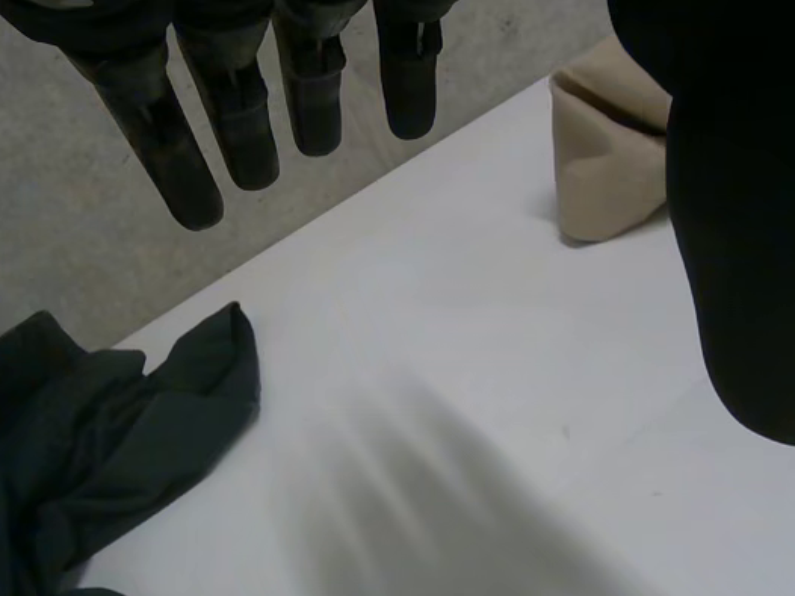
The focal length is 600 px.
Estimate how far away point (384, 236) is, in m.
0.525
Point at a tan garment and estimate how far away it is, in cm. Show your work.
Location: (611, 109)
Opposite edges: (607, 40), (618, 233)
Size in pixels = √((618 - 607)² + (233 - 40)²) = 193 px
Real size ≈ 10.4 cm
Depth = focal length · real size / size in pixels = 600 · 10.4 / 193 = 32.3 cm
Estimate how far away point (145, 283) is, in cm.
64.2
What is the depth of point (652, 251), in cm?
32.2
